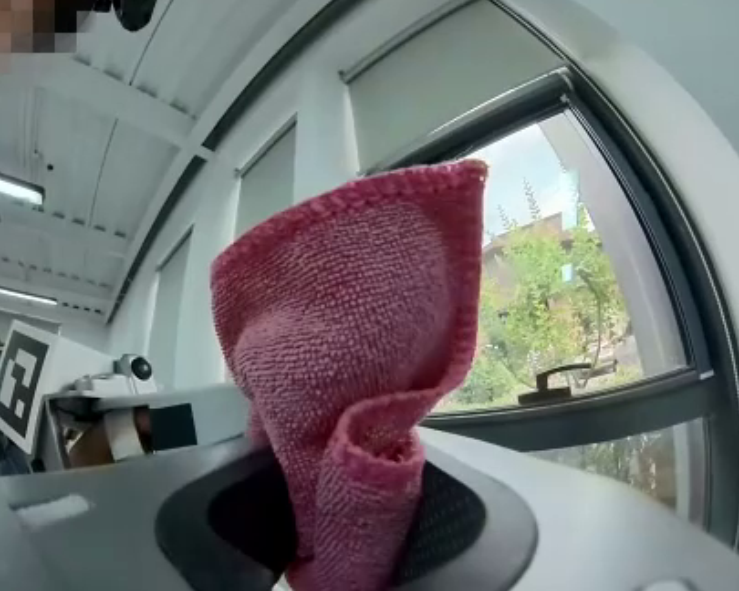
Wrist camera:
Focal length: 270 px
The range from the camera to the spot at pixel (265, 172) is 140 centimetres.
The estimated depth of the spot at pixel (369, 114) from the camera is 100 centimetres.
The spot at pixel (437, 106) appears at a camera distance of 82 centimetres.
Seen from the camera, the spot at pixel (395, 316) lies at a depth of 7 centimetres.
